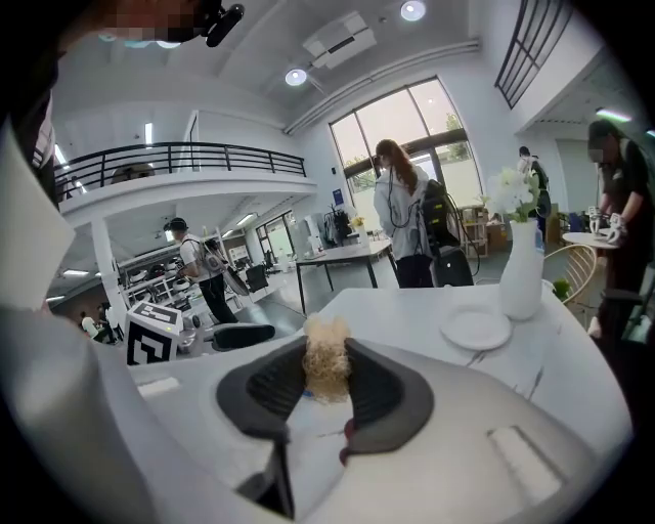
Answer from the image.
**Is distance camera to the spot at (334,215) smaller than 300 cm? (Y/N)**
N

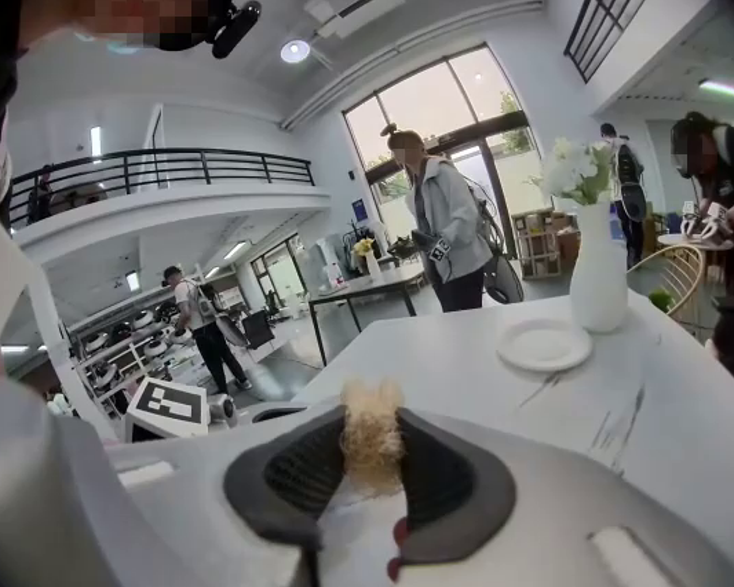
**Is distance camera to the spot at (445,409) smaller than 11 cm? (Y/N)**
N

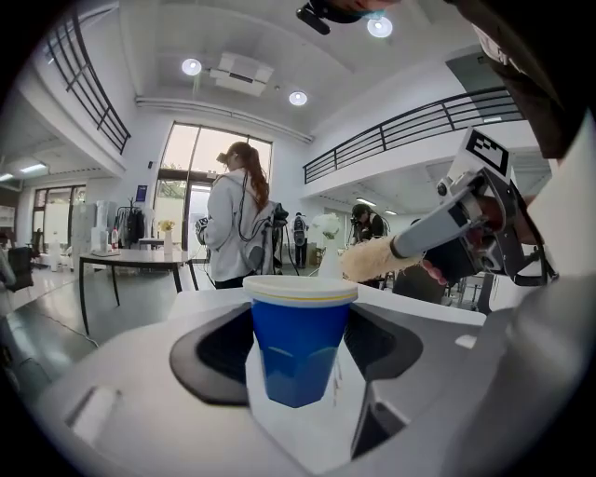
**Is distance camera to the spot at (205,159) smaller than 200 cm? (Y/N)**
N

